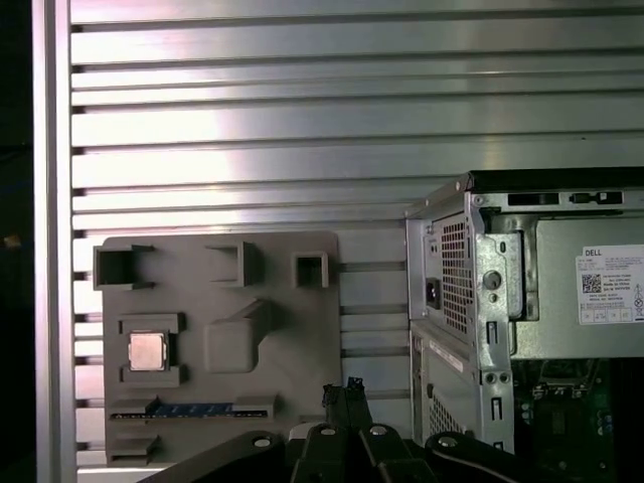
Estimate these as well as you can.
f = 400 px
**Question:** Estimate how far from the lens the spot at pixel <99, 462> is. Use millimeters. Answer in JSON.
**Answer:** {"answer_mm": 369}

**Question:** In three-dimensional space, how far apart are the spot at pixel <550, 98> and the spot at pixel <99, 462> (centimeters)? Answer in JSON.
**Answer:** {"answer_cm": 55.1}

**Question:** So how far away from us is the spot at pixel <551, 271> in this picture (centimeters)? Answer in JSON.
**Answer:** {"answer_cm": 21.4}

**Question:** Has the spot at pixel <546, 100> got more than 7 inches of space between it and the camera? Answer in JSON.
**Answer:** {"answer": true}

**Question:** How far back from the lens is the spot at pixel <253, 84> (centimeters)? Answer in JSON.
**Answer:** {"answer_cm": 38.0}

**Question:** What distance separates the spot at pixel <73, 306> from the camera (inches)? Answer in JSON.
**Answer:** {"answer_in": 14.8}

